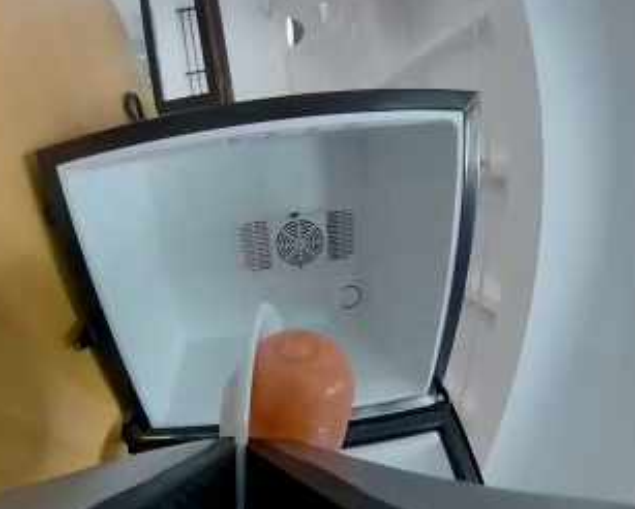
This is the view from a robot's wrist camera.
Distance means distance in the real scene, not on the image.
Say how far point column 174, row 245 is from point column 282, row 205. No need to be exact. ~20 cm
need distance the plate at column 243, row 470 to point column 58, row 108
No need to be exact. ~46 cm
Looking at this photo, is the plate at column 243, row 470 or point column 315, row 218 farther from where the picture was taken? point column 315, row 218
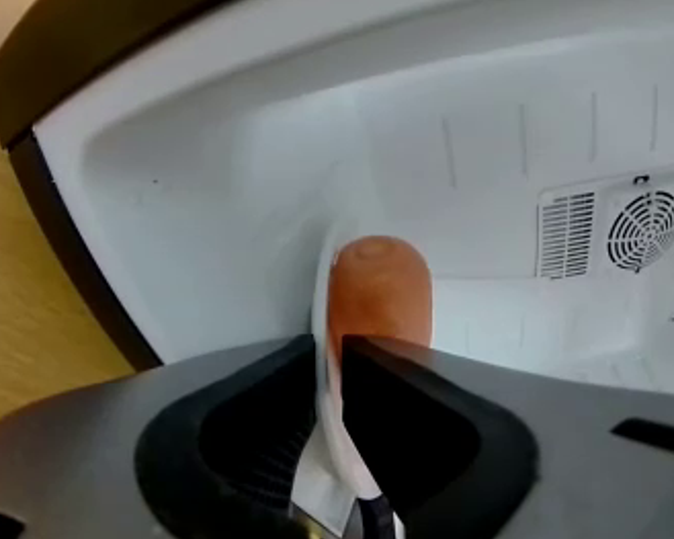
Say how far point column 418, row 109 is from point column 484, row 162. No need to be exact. ~7 cm
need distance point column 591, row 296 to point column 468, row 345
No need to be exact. ~14 cm
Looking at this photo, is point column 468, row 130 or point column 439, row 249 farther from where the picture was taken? point column 439, row 249
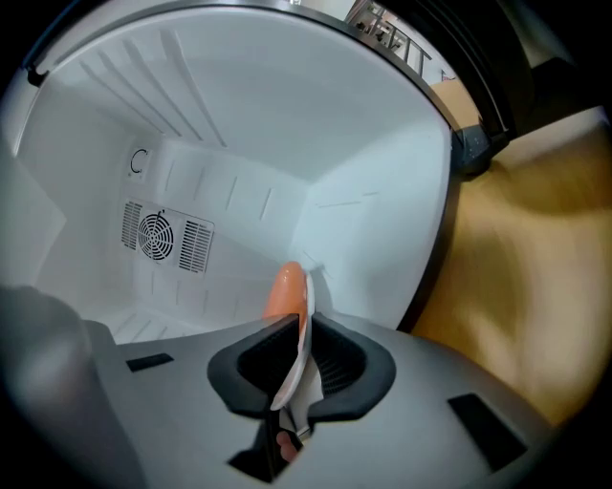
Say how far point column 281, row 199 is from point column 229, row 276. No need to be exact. ~17 cm
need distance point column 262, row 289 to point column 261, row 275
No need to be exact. ~3 cm
